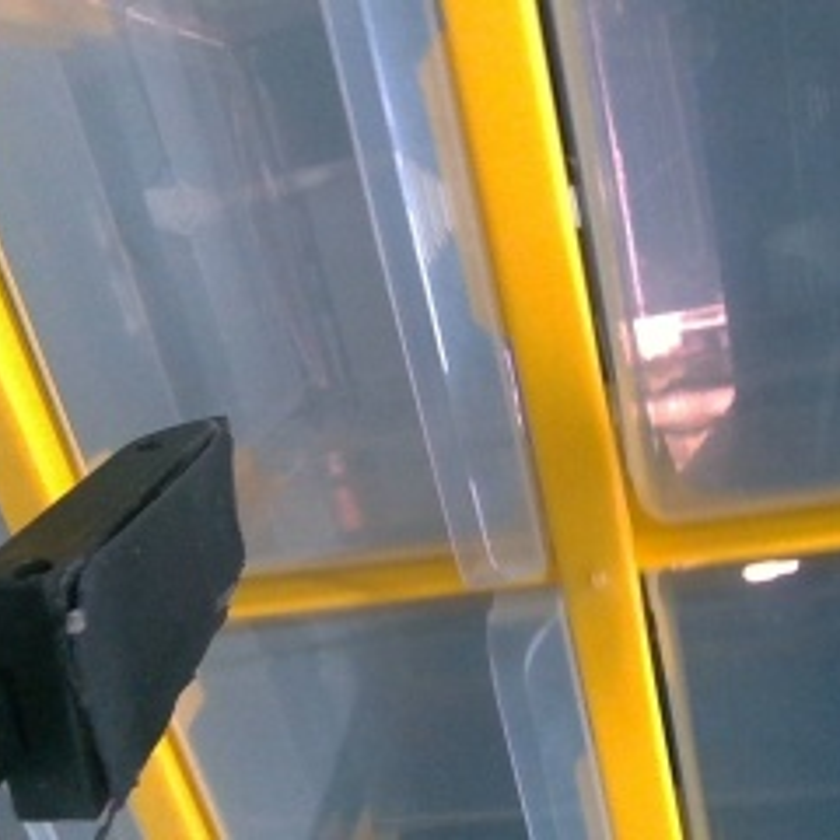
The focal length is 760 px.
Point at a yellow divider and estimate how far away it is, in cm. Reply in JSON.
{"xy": [495, 43], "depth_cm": 9.8}
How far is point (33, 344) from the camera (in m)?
0.13
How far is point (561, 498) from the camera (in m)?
0.12
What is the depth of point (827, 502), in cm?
12.2
